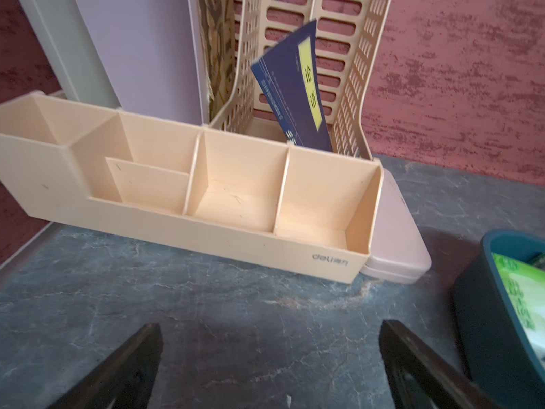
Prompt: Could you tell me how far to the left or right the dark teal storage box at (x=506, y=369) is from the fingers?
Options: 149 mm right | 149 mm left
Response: 149 mm right

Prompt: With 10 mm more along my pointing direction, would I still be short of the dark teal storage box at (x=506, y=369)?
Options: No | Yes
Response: Yes

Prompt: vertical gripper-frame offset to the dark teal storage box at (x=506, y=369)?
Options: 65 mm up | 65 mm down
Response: 65 mm down

